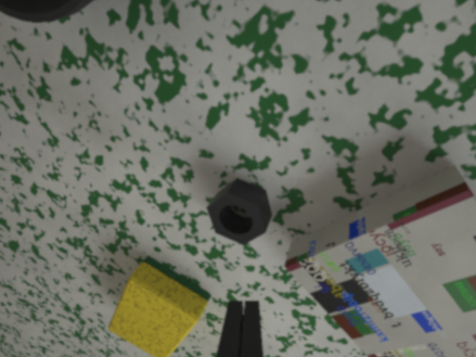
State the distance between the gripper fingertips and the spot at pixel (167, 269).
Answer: roughly 123 mm
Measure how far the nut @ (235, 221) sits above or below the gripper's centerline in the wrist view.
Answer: 9 mm up
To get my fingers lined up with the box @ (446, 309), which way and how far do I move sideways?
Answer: 103 mm to the right
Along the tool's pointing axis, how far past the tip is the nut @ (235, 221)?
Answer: roughly 62 mm
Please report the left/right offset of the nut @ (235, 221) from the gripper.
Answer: 9 mm to the left
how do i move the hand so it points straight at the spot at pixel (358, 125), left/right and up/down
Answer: 53 mm to the right; 72 mm up
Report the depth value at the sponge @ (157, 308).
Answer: roughly 226 mm
